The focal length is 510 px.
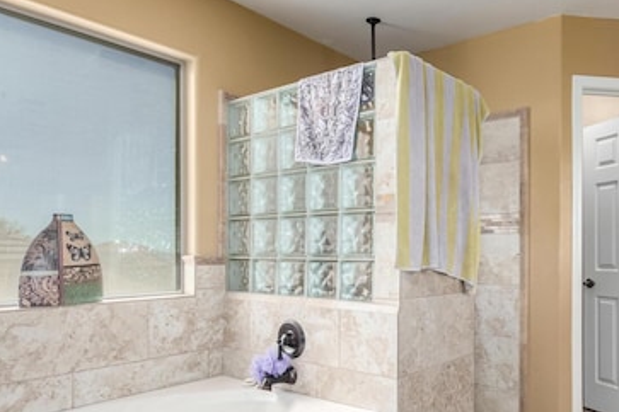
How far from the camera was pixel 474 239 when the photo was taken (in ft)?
7.48

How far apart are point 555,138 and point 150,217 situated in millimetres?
2089

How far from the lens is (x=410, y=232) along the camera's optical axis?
1.93 meters

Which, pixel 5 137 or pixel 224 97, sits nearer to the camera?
pixel 5 137

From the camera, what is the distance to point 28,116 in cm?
223

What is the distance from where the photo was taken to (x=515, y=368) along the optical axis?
8.78 ft

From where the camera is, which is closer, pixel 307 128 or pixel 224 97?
pixel 307 128

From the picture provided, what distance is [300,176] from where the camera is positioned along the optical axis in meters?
2.37

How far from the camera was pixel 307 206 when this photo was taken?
7.62 feet

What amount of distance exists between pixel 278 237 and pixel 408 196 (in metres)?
0.74

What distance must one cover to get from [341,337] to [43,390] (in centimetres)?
111

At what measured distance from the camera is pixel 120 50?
251cm

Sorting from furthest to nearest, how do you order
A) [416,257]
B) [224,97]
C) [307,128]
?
[224,97], [307,128], [416,257]

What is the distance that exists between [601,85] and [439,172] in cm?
126

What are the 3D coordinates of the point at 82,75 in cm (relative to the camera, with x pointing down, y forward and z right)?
(-53, 239, -91)

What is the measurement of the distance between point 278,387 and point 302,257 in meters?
0.57

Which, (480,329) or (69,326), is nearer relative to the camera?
(69,326)

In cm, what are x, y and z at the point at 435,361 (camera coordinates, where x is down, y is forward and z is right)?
(64, 201, 52)

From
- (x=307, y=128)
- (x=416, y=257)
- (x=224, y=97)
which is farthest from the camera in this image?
(x=224, y=97)

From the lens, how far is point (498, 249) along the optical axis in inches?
111

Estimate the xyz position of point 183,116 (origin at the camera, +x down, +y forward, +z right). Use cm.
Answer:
(-42, 267, -58)

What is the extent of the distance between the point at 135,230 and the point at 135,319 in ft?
1.34

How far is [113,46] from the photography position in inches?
98.0
